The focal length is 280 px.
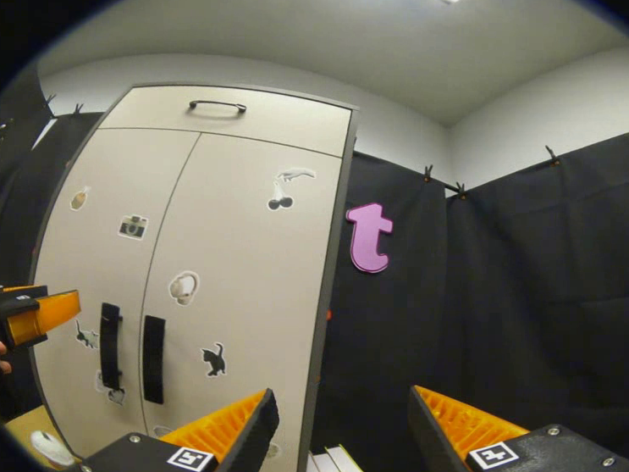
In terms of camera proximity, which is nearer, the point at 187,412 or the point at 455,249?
the point at 187,412

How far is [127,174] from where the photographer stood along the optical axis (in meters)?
0.364

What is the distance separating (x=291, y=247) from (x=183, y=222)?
16.9cm

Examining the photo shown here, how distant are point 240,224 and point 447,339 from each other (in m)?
0.857

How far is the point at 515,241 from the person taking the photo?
79.0cm

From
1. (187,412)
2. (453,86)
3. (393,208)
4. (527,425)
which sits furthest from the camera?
(453,86)

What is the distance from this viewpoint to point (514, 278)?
0.748 metres

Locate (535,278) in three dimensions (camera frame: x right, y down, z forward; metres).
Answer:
(0.724, 0.135, 0.663)

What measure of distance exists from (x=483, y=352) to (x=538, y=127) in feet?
5.429

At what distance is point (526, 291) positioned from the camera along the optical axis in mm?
677

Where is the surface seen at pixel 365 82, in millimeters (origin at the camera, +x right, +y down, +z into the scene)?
(409, -1600, 2061)

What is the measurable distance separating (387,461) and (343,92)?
8.998 ft

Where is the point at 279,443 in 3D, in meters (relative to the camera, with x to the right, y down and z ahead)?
(-0.063, 0.341, 0.285)

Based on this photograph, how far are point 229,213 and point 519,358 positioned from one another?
929 mm

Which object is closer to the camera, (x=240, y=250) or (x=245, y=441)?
(x=245, y=441)

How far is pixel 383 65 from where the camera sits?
1803 millimetres

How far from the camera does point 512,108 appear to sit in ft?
4.787

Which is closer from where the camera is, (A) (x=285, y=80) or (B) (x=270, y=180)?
(B) (x=270, y=180)

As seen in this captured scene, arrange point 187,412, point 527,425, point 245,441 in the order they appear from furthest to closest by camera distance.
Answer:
point 527,425
point 187,412
point 245,441

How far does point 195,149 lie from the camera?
0.409m

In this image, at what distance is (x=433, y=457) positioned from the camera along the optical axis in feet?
0.225

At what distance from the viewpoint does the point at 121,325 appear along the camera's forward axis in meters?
0.299

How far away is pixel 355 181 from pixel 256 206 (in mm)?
641
